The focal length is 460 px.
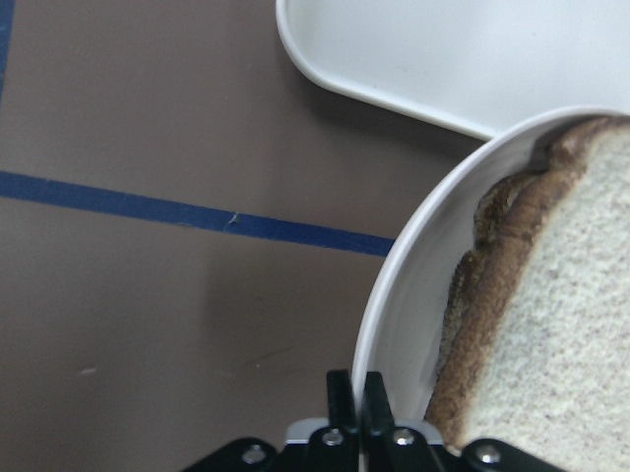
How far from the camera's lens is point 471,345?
0.481 ft

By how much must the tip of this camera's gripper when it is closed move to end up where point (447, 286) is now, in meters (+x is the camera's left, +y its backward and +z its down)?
(-0.037, -0.012, -0.039)

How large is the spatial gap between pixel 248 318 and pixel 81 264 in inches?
3.06

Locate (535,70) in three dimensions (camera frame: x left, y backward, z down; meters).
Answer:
(-0.124, -0.259, -0.096)

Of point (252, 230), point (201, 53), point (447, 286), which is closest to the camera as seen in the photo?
point (447, 286)

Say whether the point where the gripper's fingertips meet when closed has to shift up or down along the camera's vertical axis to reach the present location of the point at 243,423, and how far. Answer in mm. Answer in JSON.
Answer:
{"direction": "down", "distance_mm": 36}

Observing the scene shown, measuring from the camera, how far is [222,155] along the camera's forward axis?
0.675 feet

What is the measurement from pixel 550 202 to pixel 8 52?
0.657 feet

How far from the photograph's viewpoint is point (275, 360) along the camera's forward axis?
230 mm

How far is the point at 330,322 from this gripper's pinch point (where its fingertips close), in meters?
0.079

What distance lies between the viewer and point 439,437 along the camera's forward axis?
12.1 cm

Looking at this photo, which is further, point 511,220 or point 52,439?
point 52,439

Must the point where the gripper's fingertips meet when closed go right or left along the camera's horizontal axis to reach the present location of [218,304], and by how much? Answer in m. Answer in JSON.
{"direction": "left", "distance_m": 0.059}

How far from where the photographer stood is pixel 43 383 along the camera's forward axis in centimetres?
19.3

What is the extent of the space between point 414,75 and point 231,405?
0.622ft

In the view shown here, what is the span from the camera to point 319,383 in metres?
0.241

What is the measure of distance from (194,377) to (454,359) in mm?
126

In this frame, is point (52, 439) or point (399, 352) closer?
point (399, 352)

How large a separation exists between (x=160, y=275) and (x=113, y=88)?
0.266 ft

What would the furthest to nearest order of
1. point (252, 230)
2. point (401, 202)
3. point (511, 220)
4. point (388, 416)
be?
point (401, 202) > point (252, 230) > point (511, 220) > point (388, 416)

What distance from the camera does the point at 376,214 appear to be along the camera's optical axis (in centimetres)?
23.9

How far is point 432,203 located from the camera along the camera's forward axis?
0.504 ft

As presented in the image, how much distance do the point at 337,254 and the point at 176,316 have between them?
83 mm

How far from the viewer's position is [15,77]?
0.568 ft

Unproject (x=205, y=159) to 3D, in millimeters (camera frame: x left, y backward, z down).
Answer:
(50, -203, -35)

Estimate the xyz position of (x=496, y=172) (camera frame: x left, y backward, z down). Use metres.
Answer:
(-0.063, -0.160, -0.023)

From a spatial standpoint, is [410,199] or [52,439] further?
[410,199]
